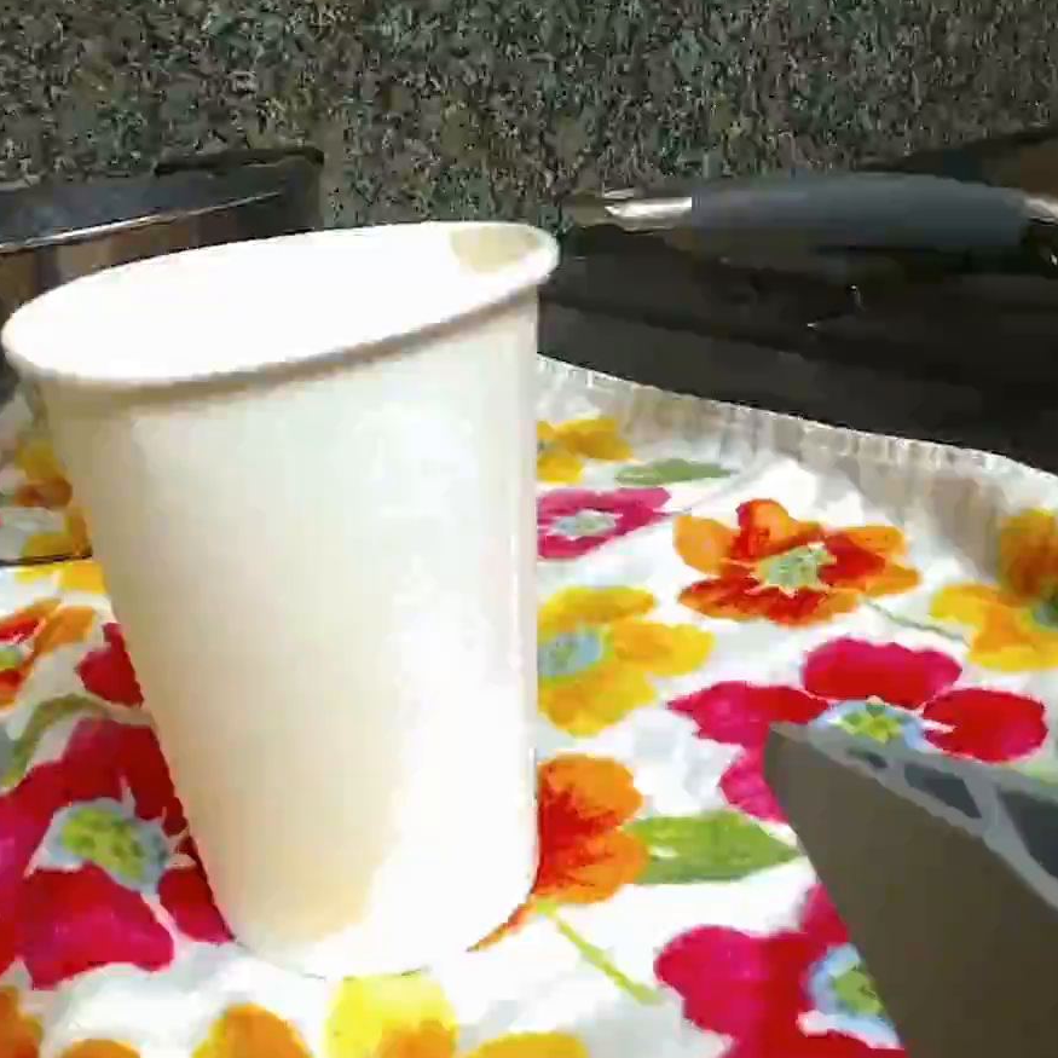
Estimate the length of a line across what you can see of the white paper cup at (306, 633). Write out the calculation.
Actual size ~ 12.6 cm
Edge pixels: (274, 238), (334, 973)
Apparent size = sqrt((334 - 274)**2 + (973 - 238)**2) = 737 px
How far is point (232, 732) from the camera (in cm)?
16.7
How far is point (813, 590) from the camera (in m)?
0.29
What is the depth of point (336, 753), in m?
0.17
